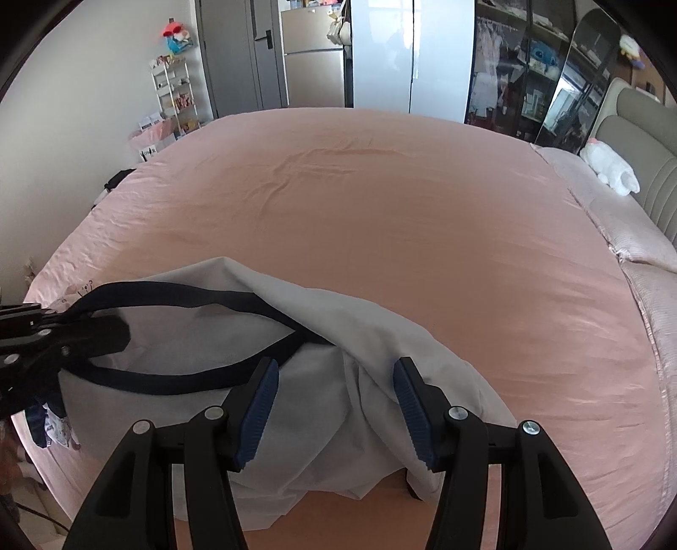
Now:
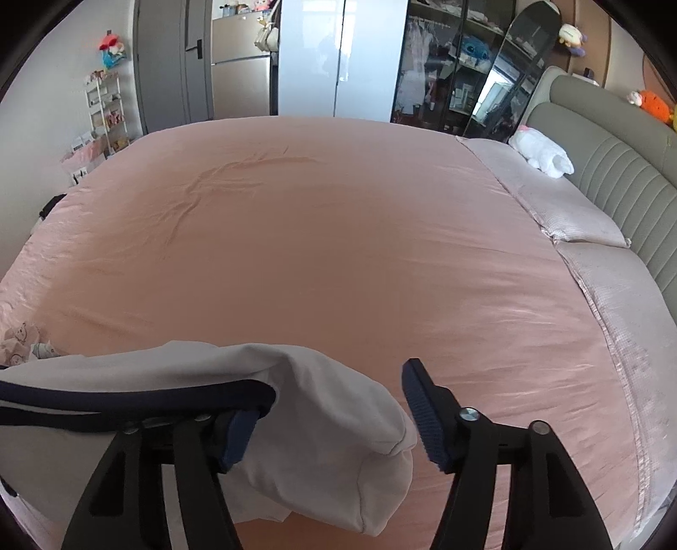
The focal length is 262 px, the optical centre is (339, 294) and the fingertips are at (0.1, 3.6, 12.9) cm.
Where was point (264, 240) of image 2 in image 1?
[357, 225]
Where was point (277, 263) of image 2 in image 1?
[370, 247]
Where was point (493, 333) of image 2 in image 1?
[564, 339]
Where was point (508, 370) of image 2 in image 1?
[573, 377]
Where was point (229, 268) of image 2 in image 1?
[323, 247]
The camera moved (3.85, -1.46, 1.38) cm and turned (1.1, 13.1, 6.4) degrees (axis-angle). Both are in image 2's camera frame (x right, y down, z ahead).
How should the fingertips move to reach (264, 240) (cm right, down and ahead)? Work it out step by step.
In image 1: (357, 225)
Lens distortion: too large to triangulate
Depth ≈ 35.1 cm
Right of the camera ≈ -10.5 cm
Down from the camera ≈ -7.6 cm
Offset = (right, down, depth) − fingertips = (-10.5, -7.6, 35.1) − (0.1, 3.6, 12.9) = (-10.6, -11.2, 22.2) cm
Would closing now pinch that exact spot? no
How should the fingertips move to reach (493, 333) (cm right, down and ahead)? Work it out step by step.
In image 1: (564, 339)
Lens distortion: too large to triangulate
Depth ≈ 28.2 cm
Right of the camera ≈ 19.2 cm
Down from the camera ≈ 4.7 cm
Offset = (right, down, depth) − fingertips = (19.2, 4.7, 28.2) − (0.1, 3.6, 12.9) = (19.1, 1.1, 15.3) cm
Would closing now pinch that exact spot? no
